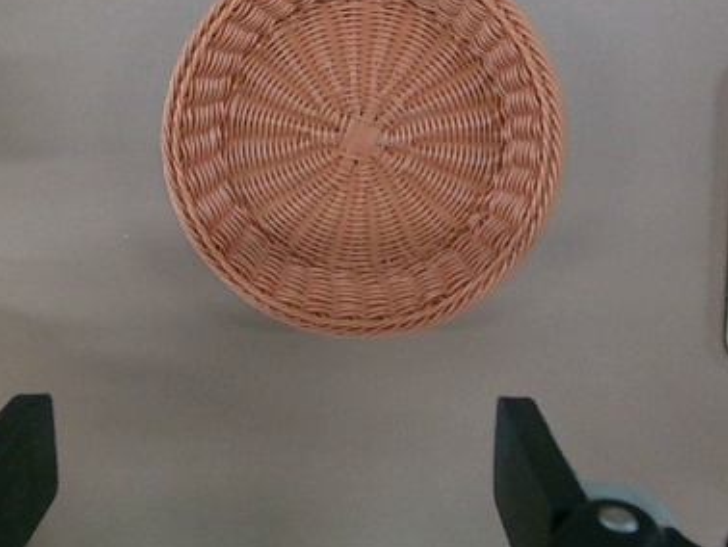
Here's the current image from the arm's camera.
How far does the hand have to reach forward to get level with the round reddish-brown wicker basket at pixel (363, 135)? Roughly is fine.
about 430 mm
What left-right shift would put the TCP in line with the round reddish-brown wicker basket at pixel (363, 135)? Roughly is fine.
35 mm right
